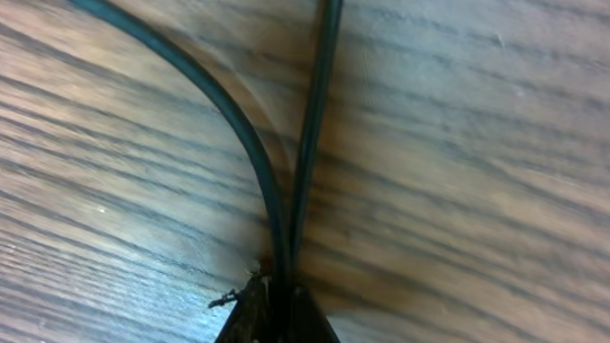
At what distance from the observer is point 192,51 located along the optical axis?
0.273 ft

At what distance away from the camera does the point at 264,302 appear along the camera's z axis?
7.7 cm

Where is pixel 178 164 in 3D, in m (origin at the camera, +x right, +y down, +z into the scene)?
(-0.032, -0.002, 0.090)

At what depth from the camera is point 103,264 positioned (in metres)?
0.097

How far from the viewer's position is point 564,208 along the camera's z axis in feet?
0.306

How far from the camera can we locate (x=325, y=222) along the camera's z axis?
94 millimetres

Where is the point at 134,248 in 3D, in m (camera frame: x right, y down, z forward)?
(-0.046, 0.021, 0.096)

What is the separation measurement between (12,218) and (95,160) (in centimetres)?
3.0

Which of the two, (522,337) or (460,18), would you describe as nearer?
(460,18)

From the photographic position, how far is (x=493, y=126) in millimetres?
88

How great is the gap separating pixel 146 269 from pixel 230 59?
6.0 cm

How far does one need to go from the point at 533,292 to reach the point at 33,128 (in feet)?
0.445

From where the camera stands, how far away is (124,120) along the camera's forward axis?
0.286 feet

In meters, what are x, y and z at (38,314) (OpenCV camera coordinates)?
(-0.077, 0.041, 0.101)

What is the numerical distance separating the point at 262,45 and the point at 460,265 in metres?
0.075

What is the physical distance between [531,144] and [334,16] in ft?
0.183

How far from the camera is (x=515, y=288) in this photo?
0.099 meters

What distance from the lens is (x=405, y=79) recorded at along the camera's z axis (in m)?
0.085

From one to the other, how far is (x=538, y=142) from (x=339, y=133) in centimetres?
4.7
